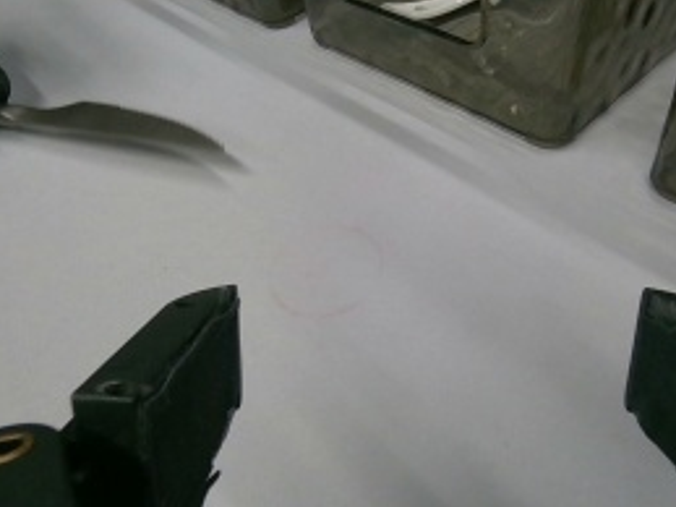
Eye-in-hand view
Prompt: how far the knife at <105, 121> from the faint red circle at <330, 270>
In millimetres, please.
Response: 152 mm

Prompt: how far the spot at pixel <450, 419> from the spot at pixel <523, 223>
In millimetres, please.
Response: 75 mm

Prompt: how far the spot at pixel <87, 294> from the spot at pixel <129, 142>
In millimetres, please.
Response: 87 mm

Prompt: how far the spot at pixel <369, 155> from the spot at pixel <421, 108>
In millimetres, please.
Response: 34 mm

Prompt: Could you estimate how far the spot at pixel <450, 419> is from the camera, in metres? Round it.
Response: 0.15 m

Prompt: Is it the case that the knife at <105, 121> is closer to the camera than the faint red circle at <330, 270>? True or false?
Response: False

